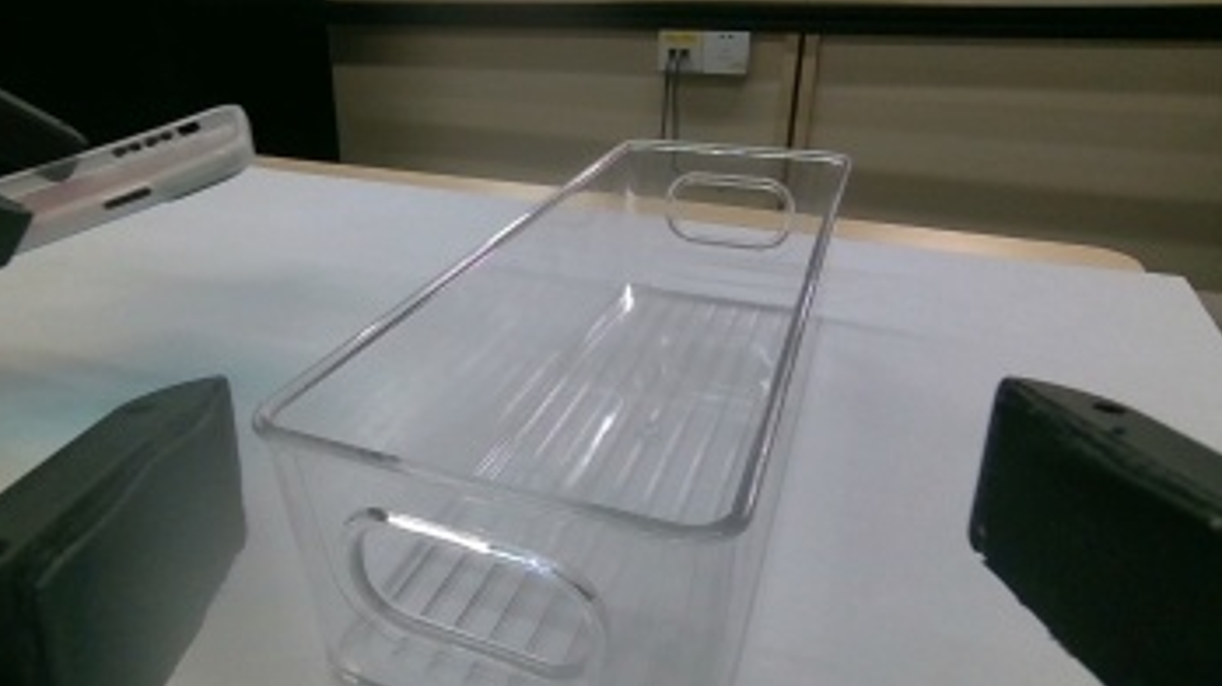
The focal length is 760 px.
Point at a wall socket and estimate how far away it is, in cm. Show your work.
Location: (712, 50)
Edge pixels: (660, 54), (747, 54)
Size in the image = 747 - 660 = 87 px
True size ≈ 16.0 cm
Depth = focal length · true size / size in the image = 760 · 16.0 / 87 = 139.8 cm
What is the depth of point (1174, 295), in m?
0.35
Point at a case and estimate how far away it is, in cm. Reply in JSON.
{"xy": [526, 442], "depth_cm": 26.9}
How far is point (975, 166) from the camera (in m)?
1.35
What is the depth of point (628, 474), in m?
0.25
